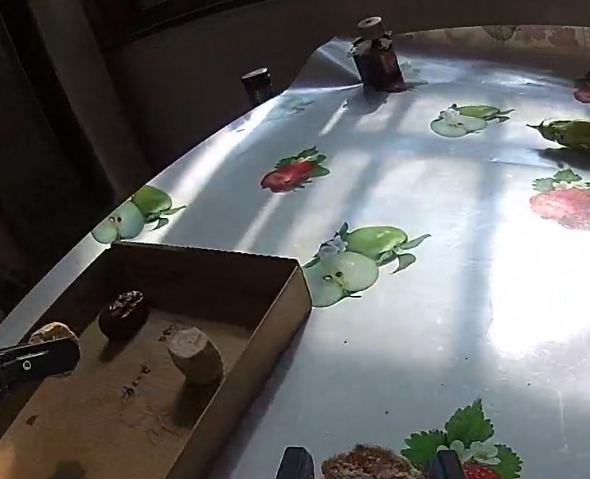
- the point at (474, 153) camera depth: 0.42 metres
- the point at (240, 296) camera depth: 0.34 metres
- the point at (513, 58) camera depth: 0.57 metres
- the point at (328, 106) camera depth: 0.63 metres
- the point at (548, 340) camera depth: 0.23 metres
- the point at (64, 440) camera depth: 0.28 metres
